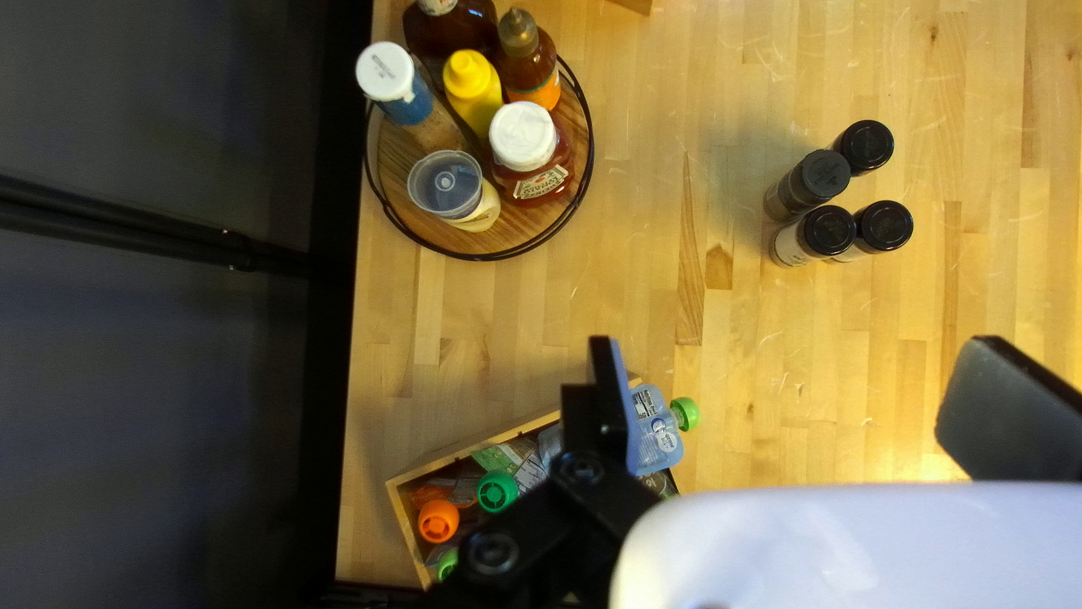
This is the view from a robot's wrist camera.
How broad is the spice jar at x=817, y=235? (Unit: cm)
The spice jar at x=817, y=235: about 4.1 cm.
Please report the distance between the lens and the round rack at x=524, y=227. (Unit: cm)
It's 62.4 cm away.
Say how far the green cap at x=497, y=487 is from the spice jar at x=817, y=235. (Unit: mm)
350 mm or so.
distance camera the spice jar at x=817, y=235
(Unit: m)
That's 0.517 m.
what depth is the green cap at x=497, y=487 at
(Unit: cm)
About 49.1 cm.
